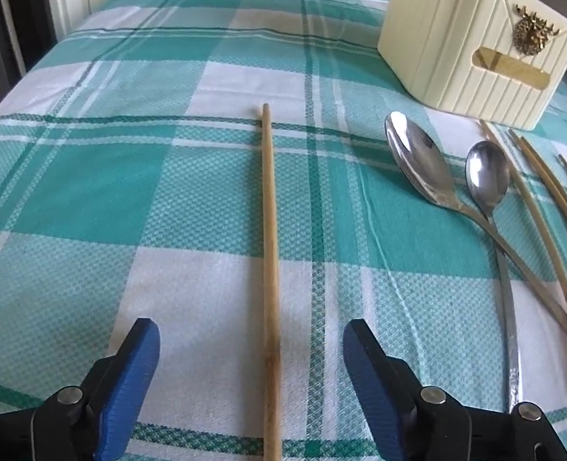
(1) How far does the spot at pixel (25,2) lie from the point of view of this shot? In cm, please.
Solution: Roughly 40.8 centimeters
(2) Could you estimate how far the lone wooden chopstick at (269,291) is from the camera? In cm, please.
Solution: Roughly 13.4 centimeters
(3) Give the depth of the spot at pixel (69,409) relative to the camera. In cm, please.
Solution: Roughly 6.0 centimeters
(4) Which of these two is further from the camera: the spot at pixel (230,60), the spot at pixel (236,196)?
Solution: The spot at pixel (230,60)
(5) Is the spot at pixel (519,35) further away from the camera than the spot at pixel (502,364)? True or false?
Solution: True
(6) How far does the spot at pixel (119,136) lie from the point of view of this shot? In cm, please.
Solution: Roughly 17.8 centimeters
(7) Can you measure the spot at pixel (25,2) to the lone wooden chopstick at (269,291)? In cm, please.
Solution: Roughly 68.7 centimeters
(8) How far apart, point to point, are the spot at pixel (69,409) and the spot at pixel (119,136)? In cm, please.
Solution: Roughly 15.7 centimeters
